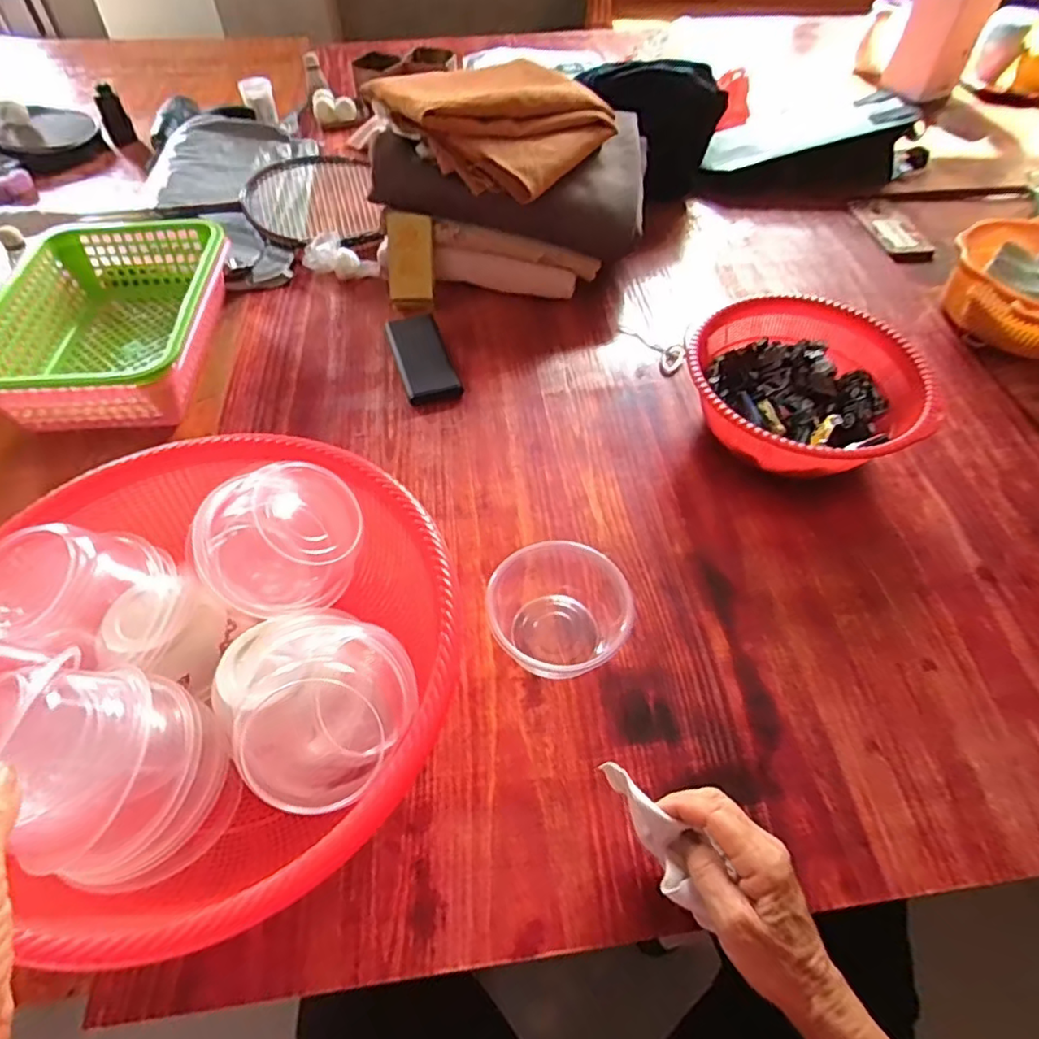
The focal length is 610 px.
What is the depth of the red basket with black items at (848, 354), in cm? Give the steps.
Endpoints: (693, 384), (934, 384)
Real span ≈ 25.7 cm
Span in pixels = 934 − 693 = 241 px
Depth = focal length × real span / span in pixels = 610 × 25.7 / 241 = 65.0 cm
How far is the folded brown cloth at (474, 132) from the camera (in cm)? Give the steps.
Endpoints: (380, 115), (615, 115)
Real span ≈ 29.5 cm
Span in pixels = 615 − 380 = 235 px
Depth = focal length × real span / span in pixels = 610 × 29.5 / 235 = 76.6 cm
